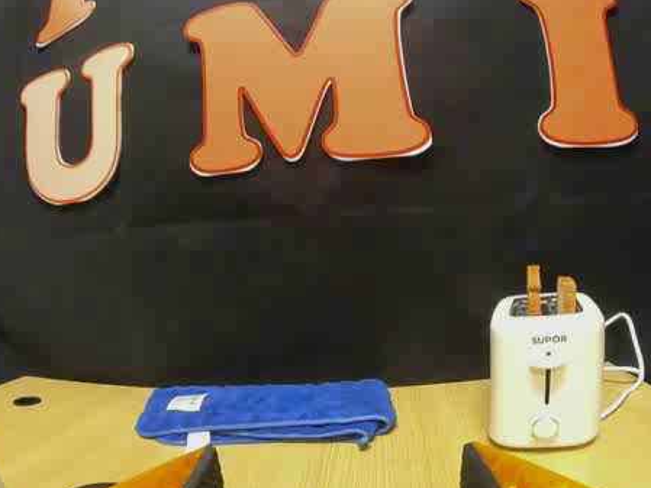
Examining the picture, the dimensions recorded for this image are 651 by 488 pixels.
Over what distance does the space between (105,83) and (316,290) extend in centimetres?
60.4

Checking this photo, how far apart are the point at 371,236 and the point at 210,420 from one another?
0.385 metres

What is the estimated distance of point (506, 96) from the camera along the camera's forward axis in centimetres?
62.8

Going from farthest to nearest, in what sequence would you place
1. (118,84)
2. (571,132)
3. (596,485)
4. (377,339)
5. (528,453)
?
(118,84)
(377,339)
(571,132)
(528,453)
(596,485)

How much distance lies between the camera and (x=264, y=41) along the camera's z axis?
0.714 meters

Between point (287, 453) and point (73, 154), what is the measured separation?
72.8 cm

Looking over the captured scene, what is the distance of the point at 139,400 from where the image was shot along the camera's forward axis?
726mm

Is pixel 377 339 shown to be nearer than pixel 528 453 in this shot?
No

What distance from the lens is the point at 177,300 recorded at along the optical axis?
2.553ft

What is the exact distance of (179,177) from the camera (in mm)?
761

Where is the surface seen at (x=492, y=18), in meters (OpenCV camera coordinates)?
(0.259, -0.402, 0.619)

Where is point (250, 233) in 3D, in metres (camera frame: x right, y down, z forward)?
(-0.121, -0.019, 0.743)

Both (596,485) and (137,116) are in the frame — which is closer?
(596,485)

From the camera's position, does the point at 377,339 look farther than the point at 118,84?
No

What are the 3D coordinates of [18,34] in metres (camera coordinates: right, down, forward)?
(-0.745, -0.580, 0.841)

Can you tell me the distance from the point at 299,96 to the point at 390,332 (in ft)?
1.464

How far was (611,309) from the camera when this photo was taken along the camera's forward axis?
0.616m

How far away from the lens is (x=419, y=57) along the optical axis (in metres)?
0.656

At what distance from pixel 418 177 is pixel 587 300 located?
0.316 metres

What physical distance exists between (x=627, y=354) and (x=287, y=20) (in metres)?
0.831

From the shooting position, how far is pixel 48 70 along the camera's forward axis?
0.824 meters

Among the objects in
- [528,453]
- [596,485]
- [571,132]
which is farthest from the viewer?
[571,132]

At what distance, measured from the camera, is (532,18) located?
0.599 metres
